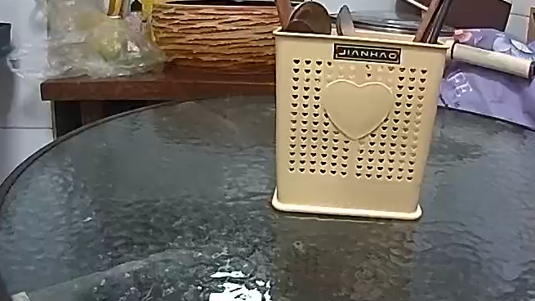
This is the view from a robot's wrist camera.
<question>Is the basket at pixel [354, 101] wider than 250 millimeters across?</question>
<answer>no</answer>
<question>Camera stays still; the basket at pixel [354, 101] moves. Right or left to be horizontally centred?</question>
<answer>left</answer>
